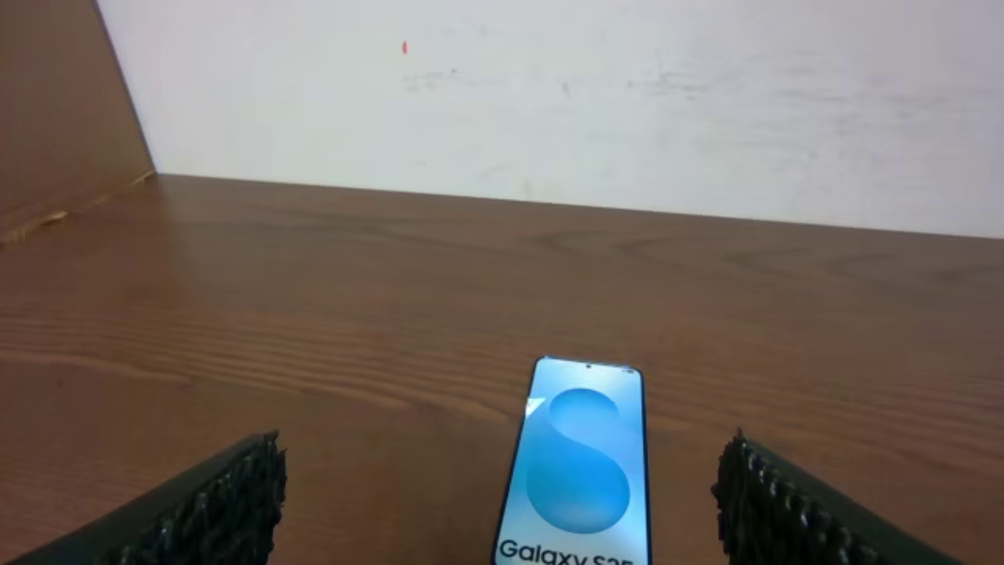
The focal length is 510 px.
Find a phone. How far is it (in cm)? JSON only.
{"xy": [573, 520], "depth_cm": 25.6}
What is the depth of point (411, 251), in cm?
50.9
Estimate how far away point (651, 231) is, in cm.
56.0
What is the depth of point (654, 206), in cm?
60.5
